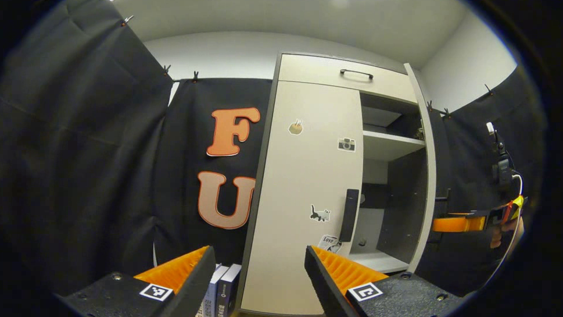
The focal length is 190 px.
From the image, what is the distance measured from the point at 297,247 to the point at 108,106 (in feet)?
3.15

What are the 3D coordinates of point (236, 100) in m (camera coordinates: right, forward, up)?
(-0.272, 1.081, 0.408)

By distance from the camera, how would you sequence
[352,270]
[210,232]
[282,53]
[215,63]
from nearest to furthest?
[352,270] → [282,53] → [210,232] → [215,63]

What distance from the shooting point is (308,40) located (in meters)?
1.97

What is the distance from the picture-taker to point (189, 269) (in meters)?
0.09

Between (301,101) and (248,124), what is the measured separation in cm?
54.1

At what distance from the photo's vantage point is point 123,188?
62.3 cm

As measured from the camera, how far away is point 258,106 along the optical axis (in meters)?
1.07

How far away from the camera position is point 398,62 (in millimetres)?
2089

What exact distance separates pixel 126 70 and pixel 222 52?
1.60 meters

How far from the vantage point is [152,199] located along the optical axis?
80.7cm

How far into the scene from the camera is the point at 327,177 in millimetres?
479

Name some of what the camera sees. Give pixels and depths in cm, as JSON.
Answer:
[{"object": "shoe cabinet", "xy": [339, 76], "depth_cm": 58.2}]

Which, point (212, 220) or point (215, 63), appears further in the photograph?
point (215, 63)

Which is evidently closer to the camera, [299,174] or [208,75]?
[299,174]

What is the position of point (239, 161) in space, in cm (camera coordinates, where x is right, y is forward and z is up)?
(-23.0, 98.9, -2.2)

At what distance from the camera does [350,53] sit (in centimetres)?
201.2

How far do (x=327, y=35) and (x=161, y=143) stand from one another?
2.49 m
